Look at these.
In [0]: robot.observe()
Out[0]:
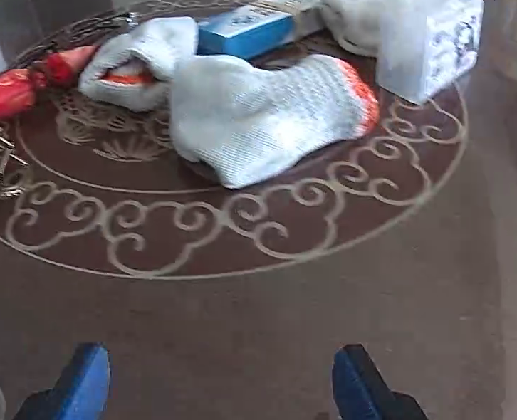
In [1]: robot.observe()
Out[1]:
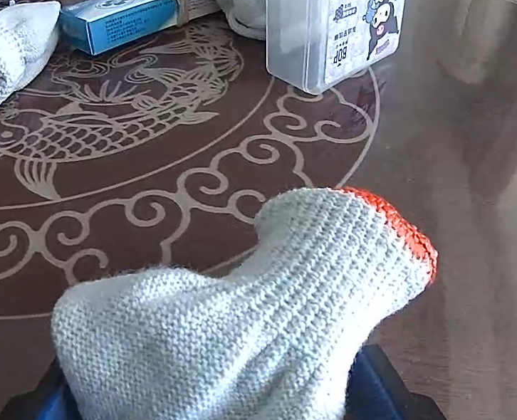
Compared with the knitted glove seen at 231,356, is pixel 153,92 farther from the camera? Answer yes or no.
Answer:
Yes.
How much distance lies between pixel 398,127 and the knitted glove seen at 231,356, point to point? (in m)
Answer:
Straight line: 0.159 m.
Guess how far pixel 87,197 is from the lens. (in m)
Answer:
Pixel 87,197 sits about 0.162 m away.
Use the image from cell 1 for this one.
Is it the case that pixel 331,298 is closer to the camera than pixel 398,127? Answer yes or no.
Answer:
Yes.
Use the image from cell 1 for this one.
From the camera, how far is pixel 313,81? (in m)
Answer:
It's about 0.207 m away.
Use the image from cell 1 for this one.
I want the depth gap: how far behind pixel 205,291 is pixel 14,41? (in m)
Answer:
0.092 m.
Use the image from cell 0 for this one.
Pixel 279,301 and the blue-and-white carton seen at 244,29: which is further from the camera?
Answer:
The blue-and-white carton seen at 244,29, it's more distant.
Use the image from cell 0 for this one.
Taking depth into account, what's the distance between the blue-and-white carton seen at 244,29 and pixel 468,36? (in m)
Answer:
That's roughly 0.148 m.
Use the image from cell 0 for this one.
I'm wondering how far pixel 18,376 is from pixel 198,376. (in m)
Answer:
0.075 m
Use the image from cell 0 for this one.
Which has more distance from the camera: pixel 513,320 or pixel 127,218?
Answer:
Probably pixel 127,218.
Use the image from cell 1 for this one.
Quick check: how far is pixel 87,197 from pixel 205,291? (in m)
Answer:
Just about 0.092 m.
